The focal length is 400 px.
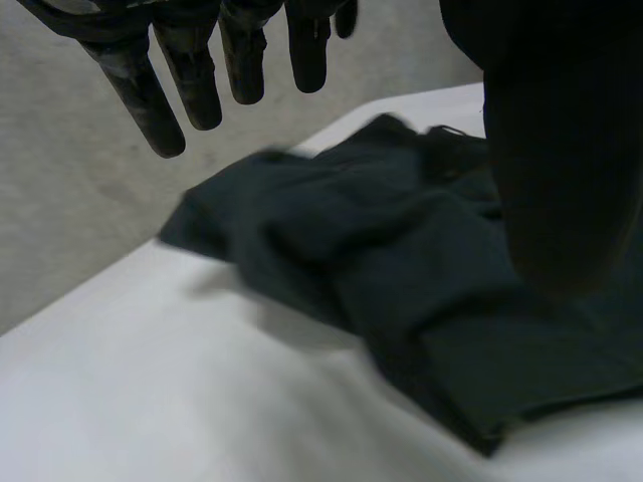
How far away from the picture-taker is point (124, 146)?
67.9 cm

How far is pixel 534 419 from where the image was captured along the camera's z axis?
21.1 centimetres

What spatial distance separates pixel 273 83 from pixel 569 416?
0.80 meters

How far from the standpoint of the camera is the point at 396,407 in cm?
24.1

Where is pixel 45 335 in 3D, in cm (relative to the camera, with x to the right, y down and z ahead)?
(-38.1, 12.6, 53.9)

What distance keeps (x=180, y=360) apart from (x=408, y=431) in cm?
22.4

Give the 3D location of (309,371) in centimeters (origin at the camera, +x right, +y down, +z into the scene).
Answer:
(-0.9, 9.4, 29.1)

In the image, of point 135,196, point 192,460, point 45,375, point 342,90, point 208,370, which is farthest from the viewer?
point 342,90

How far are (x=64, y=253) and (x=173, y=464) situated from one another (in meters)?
0.52

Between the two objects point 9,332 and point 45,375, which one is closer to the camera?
point 45,375

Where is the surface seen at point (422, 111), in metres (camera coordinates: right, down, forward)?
(0.192, -0.254, 0.754)

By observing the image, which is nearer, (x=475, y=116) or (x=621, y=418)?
(x=621, y=418)

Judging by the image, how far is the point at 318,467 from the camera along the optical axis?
226mm

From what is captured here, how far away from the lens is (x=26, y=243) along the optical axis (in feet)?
2.02

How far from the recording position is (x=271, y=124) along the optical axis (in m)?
0.85

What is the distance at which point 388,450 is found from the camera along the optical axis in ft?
0.72

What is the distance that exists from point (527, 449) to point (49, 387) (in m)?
0.45

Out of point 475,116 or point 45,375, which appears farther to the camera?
point 475,116

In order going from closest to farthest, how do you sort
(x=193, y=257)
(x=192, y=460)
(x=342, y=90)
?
1. (x=192, y=460)
2. (x=193, y=257)
3. (x=342, y=90)

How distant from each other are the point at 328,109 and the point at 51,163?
1.881 ft

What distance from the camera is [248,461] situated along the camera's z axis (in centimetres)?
24.5

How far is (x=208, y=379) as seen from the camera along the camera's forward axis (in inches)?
12.78

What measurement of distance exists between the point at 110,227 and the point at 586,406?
708mm
